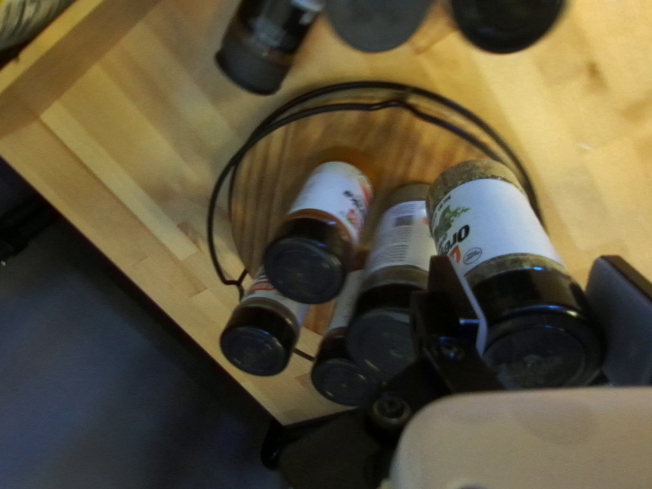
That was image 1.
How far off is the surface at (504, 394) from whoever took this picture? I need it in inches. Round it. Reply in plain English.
Along the camera's viewing axis, the surface at (504, 394) is 3 inches out.
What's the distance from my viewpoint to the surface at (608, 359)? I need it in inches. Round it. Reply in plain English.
The surface at (608, 359) has a depth from the camera of 6 inches.
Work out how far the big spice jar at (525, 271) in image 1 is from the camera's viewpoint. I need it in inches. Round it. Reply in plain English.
The camera sees the big spice jar at (525, 271) in image 1 at a depth of 6 inches.
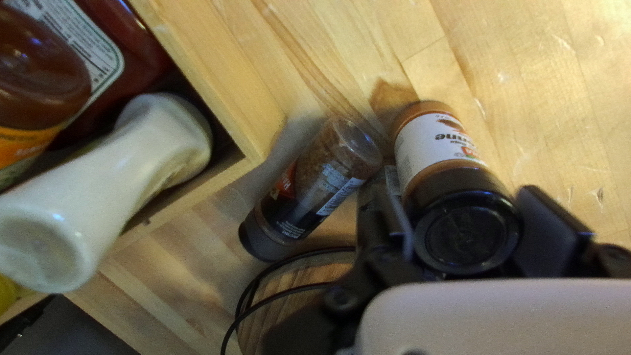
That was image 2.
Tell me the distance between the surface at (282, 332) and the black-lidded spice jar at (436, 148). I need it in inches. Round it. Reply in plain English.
The 3D distance between the surface at (282, 332) and the black-lidded spice jar at (436, 148) comes to 4 inches.
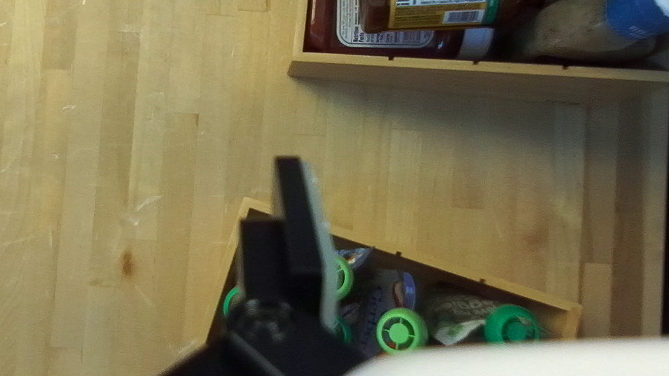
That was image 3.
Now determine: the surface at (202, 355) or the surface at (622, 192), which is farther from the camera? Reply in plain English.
Of the surface at (202, 355) and the surface at (622, 192), the one farther from the camera is the surface at (622, 192).
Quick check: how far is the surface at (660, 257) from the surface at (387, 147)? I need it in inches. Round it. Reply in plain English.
The 3D distance between the surface at (660, 257) and the surface at (387, 147) comes to 10 inches.
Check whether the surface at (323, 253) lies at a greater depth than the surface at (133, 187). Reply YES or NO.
NO.
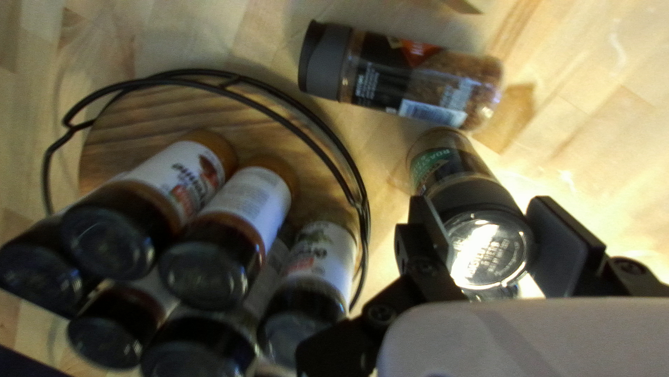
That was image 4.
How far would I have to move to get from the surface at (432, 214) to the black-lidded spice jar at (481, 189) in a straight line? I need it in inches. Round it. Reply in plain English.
Straight-line distance, the surface at (432, 214) to the black-lidded spice jar at (481, 189): 1 inch.
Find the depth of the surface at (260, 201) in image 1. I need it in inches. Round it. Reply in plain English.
The surface at (260, 201) in image 1 has a depth from the camera of 14 inches.
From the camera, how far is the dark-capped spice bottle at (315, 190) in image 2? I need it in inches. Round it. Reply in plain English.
The image puts the dark-capped spice bottle at (315, 190) in image 2 at a depth of 8 inches.
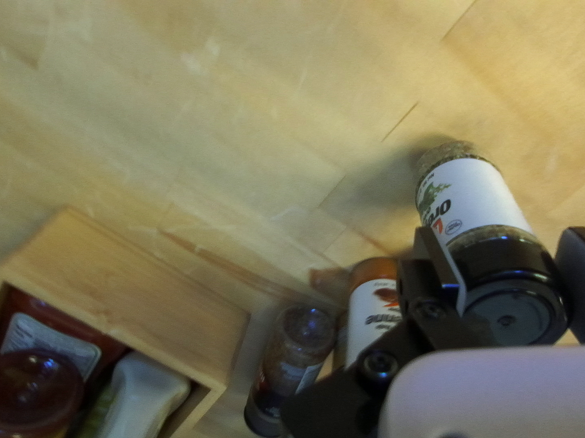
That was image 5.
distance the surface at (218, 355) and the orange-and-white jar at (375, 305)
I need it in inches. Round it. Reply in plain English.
From the surface at (218, 355) to the orange-and-white jar at (375, 305) it is 4 inches.
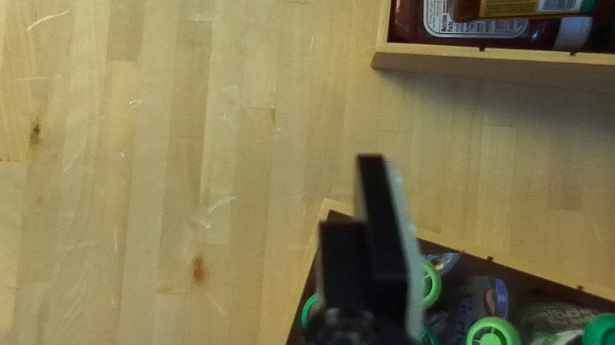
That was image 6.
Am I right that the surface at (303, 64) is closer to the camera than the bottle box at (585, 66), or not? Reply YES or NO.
NO.
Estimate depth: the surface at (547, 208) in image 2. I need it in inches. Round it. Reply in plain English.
The z-distance from the camera to the surface at (547, 208) in image 2 is 5 inches.
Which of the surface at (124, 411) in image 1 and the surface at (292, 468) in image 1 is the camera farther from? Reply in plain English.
Between the surface at (124, 411) in image 1 and the surface at (292, 468) in image 1, the greater distance from the camera belongs to the surface at (124, 411) in image 1.
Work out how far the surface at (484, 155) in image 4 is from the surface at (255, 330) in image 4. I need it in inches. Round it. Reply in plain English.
The surface at (484, 155) in image 4 and the surface at (255, 330) in image 4 sit about 7 inches from each other.
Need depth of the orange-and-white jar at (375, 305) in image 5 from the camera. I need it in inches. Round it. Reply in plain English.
Along the camera's viewing axis, the orange-and-white jar at (375, 305) in image 5 is 10 inches out.
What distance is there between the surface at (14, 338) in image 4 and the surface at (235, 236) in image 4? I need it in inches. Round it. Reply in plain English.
The straight-line distance between the surface at (14, 338) in image 4 and the surface at (235, 236) in image 4 is 18 inches.
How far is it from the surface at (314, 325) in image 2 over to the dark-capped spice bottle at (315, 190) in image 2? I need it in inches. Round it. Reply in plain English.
Going straight from the surface at (314, 325) in image 2 to the dark-capped spice bottle at (315, 190) in image 2 covers 5 inches.
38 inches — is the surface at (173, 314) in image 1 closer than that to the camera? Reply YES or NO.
YES.
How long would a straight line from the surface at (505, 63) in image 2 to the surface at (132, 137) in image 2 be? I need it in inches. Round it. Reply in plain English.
The straight-line distance between the surface at (505, 63) in image 2 and the surface at (132, 137) in image 2 is 8 inches.
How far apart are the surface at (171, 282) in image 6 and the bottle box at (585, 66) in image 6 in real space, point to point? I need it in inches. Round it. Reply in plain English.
Between the surface at (171, 282) in image 6 and the bottle box at (585, 66) in image 6, the distance is 14 inches.
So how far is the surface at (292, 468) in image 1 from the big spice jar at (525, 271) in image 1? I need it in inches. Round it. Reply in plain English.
The actual distance between the surface at (292, 468) in image 1 and the big spice jar at (525, 271) in image 1 is close to 4 inches.
